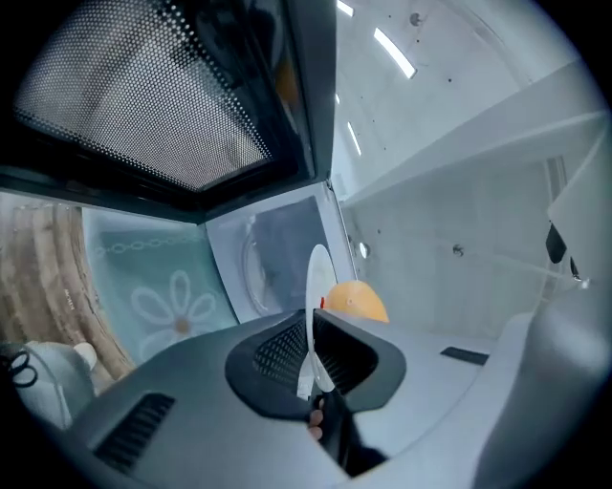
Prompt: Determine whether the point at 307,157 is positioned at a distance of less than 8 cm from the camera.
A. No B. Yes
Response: A

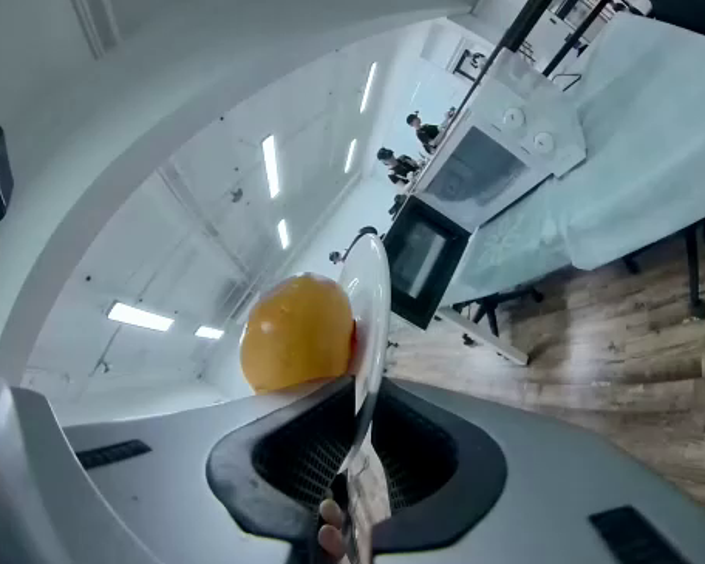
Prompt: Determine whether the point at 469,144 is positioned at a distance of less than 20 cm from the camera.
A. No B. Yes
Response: A

